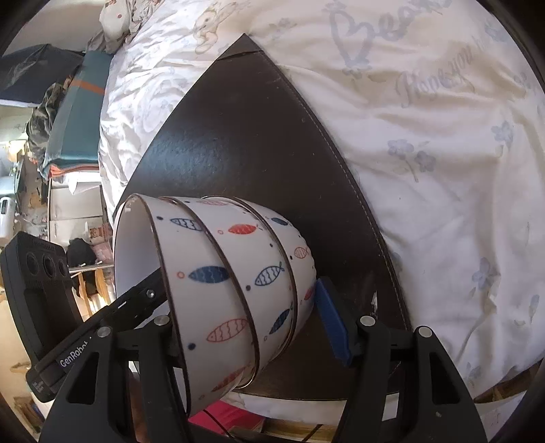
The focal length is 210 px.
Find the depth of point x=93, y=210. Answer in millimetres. 1995
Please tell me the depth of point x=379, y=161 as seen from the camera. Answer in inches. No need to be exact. 5
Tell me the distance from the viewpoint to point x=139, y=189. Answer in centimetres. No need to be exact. 32
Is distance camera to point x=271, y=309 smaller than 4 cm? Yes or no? no
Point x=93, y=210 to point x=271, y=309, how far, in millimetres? 2895
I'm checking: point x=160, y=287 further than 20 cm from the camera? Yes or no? no
